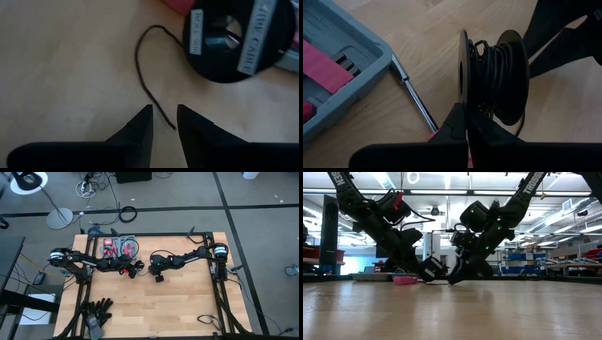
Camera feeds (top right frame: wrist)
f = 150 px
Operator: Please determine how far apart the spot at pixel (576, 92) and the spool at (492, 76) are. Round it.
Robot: ~17 centimetres
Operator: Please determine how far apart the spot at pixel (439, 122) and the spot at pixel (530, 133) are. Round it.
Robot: ~10 centimetres
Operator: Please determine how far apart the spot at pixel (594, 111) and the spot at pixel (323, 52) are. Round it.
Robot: ~30 centimetres
